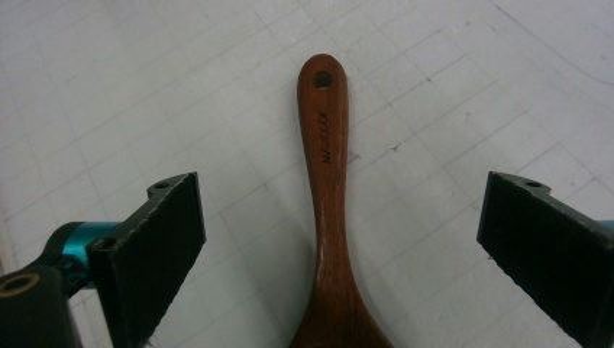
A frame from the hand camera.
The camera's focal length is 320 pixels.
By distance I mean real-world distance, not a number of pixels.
Find the distance between the spot at column 581, row 195 and the spot at column 200, row 312. Roughly is fine. Write numbers in words. Seven inches.
Does the gap between the lens and the spot at column 504, row 326 exceed 9 inches? Yes or no? No.
how far apart the spot at column 432, row 267 and the spot at column 323, row 282
Roughly is fine. Write numbers in words. Two inches.
i need the depth for the spot at column 41, row 200
Roughly is fine. Write numbers in words. Six inches.
please estimate depth for the spot at column 581, row 195
Roughly is fine. Write numbers in words. Five inches.
Give me the depth of the spot at column 200, row 312. Roughly is fine. Write numbers in words. Five inches.
Compute the norm of the vector from the spot at column 267, row 218 to the spot at column 41, row 200. Roughly is fine. Write numbers in words. Five inches.
